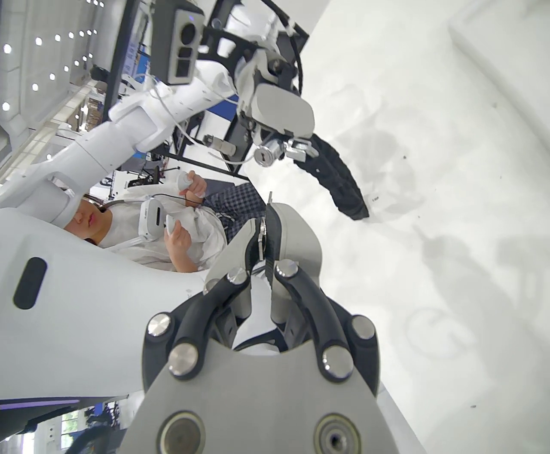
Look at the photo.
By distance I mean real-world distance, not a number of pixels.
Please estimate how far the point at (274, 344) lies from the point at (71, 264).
about 432 mm
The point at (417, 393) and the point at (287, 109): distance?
about 435 mm
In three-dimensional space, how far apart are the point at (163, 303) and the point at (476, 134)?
about 561 mm
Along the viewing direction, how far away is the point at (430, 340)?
about 289 mm
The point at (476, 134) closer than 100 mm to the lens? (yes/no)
no
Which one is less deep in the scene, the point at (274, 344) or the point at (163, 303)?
the point at (163, 303)
